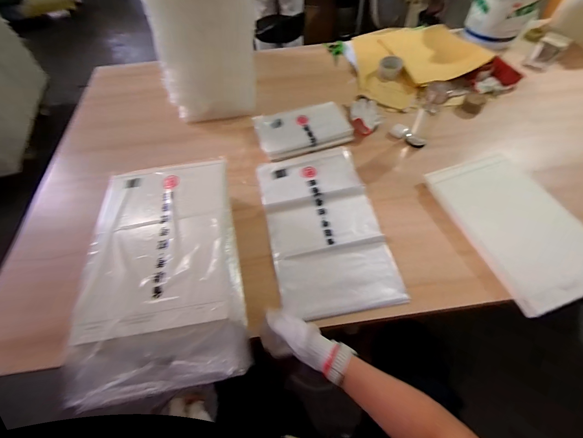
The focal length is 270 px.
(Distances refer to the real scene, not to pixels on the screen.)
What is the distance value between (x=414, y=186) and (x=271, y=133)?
1.573ft

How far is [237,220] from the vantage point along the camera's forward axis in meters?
0.73

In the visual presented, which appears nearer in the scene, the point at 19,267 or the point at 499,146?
the point at 19,267

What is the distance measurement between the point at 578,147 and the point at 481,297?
2.191 ft

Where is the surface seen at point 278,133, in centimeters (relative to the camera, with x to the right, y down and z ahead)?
(-4.3, -28.2, 90.3)

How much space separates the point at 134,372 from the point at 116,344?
0.06 metres

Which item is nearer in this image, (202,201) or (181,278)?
(181,278)

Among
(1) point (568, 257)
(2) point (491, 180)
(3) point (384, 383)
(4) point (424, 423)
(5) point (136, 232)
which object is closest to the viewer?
(4) point (424, 423)

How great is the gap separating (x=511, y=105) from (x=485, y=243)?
0.62m

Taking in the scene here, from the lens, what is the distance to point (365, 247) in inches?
27.30

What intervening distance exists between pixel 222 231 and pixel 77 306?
0.937 ft

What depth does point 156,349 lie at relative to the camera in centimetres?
45.2

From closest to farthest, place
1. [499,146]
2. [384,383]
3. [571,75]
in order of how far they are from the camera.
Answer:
1. [384,383]
2. [499,146]
3. [571,75]

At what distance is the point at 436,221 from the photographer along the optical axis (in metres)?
0.75

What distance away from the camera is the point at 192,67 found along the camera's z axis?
86.8cm

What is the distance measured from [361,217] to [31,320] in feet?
2.79

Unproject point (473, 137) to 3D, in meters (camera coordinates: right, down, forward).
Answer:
(0.637, -0.284, 0.950)

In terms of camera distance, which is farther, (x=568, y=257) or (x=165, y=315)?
(x=568, y=257)

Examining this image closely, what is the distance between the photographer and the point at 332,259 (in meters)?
0.68

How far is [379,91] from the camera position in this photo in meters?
1.04

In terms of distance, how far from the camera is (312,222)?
744 millimetres

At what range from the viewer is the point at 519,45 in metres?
1.14

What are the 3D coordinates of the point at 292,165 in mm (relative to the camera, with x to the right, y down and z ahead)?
(4, -167, 855)
